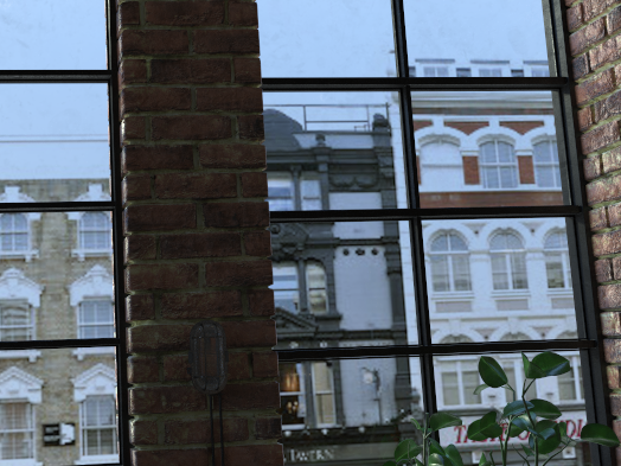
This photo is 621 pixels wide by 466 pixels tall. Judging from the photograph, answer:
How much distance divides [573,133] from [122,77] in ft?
4.02

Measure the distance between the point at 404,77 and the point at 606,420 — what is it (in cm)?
98

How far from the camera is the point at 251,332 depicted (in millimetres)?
2281

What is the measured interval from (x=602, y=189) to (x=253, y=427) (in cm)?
111

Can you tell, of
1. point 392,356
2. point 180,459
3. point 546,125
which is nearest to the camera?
point 180,459

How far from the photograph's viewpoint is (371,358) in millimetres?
2652

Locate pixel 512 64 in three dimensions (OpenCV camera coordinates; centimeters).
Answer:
(53, -45, 287)

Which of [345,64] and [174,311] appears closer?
[174,311]

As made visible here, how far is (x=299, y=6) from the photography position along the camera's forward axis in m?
2.73

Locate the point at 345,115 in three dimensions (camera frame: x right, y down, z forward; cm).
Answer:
(9, -30, 272)

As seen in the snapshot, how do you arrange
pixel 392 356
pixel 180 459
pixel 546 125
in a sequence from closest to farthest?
pixel 180 459 → pixel 392 356 → pixel 546 125

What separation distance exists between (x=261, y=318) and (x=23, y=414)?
1.86ft

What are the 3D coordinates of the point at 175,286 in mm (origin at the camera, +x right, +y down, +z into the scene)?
(-289, 116, 2249)

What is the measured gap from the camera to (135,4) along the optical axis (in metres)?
2.31

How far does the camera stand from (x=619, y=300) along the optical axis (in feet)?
8.87

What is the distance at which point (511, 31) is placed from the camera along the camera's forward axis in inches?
113

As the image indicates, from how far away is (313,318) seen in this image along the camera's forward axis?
2627mm

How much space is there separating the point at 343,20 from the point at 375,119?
0.90 feet

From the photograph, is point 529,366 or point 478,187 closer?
point 529,366

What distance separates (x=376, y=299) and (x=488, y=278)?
30 centimetres

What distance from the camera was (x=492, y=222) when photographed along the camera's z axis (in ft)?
9.15

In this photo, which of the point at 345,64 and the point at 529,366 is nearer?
the point at 529,366

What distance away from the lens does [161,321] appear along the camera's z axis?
88.3 inches
